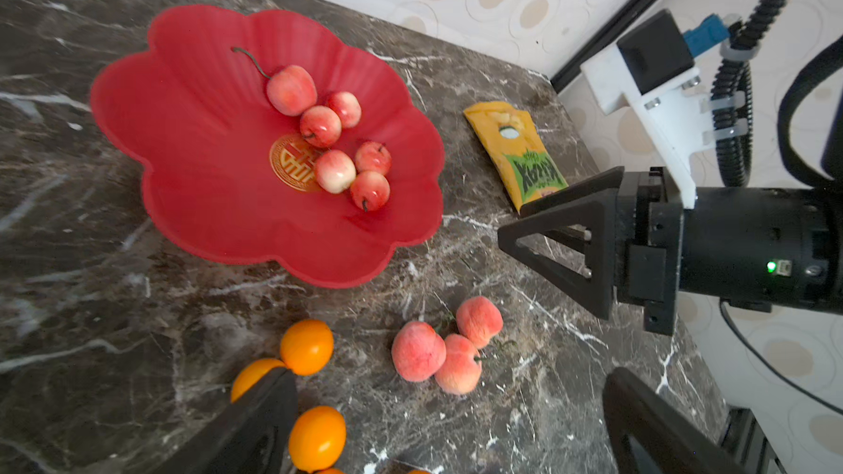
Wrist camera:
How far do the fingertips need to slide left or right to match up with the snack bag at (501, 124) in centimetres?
right 8.4
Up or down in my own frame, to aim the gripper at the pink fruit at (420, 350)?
down
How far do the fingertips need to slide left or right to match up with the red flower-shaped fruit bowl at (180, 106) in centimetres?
left 19.8
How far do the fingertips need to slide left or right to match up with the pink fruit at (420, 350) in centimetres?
left 2.1
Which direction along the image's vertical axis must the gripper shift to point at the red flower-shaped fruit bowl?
up
